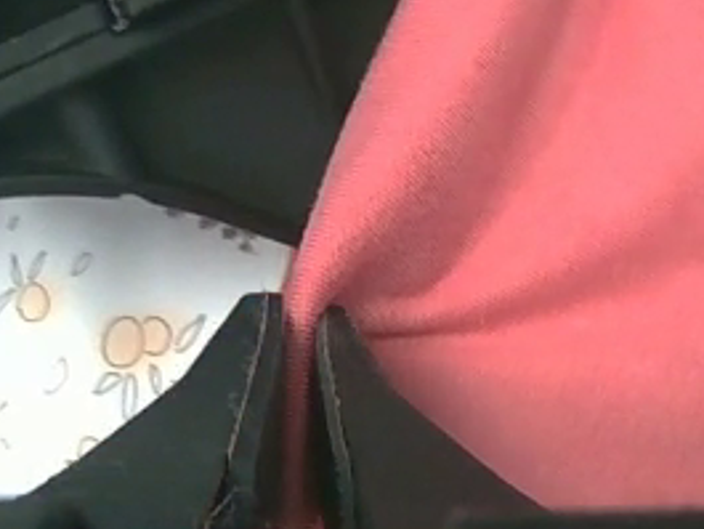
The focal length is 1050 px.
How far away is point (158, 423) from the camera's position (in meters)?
0.096

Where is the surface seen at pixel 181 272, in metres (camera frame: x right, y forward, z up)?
(-0.037, 0.227, -0.002)

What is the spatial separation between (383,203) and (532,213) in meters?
0.027

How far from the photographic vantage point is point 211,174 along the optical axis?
0.173 m

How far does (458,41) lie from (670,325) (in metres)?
0.055

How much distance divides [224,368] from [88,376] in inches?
4.96

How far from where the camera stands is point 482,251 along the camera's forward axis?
16.3cm

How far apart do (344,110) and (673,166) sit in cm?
5.4

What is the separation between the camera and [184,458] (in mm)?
88

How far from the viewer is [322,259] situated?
0.147 metres

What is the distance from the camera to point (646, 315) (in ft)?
0.542

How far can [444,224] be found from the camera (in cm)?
15.8

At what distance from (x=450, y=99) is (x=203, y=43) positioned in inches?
1.65

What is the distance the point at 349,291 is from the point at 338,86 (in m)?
0.042

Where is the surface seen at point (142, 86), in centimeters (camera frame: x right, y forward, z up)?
(-3.4, 16.5, 2.9)

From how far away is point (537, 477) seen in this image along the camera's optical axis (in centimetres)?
16.4

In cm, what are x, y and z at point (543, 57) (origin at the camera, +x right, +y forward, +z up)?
(3.0, 16.2, 3.2)

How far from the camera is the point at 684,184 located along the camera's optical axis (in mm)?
166
